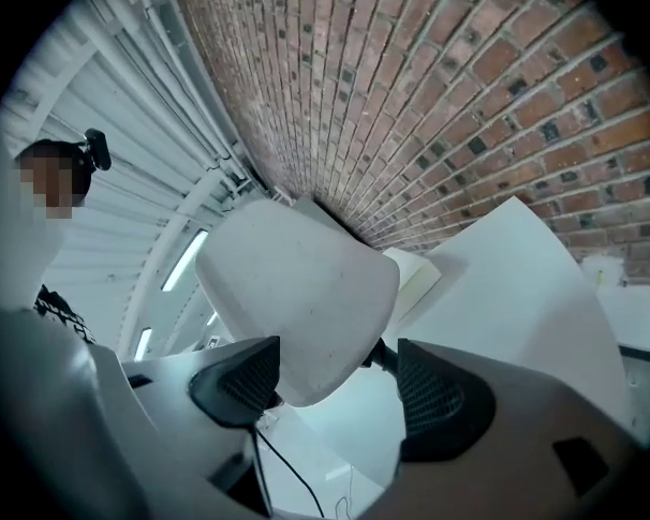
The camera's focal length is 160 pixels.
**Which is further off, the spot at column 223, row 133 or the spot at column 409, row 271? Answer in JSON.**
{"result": "spot at column 223, row 133"}

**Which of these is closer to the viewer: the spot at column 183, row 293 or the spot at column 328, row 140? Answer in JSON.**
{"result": "spot at column 328, row 140"}

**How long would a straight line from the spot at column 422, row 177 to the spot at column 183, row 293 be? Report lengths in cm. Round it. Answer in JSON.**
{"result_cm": 519}

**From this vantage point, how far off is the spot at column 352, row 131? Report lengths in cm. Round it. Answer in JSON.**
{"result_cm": 54}

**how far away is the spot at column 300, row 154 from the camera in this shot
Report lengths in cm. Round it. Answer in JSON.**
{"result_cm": 99}

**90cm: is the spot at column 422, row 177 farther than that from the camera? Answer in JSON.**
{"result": false}

